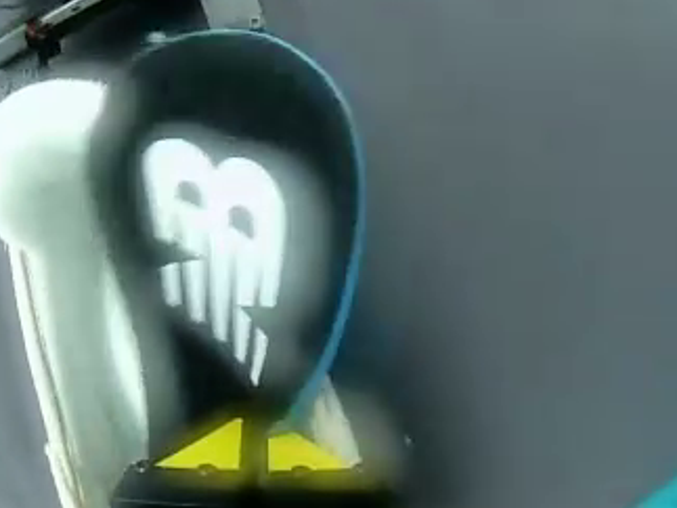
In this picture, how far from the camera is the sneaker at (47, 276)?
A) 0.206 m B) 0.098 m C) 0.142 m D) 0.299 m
B
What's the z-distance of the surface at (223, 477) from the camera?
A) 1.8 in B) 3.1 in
B
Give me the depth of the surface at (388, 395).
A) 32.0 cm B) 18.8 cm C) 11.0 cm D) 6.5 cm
B
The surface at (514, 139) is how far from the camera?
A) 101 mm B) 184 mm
B
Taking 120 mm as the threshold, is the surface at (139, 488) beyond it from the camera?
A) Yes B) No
B
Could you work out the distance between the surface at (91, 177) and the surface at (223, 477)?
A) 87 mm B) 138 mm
A
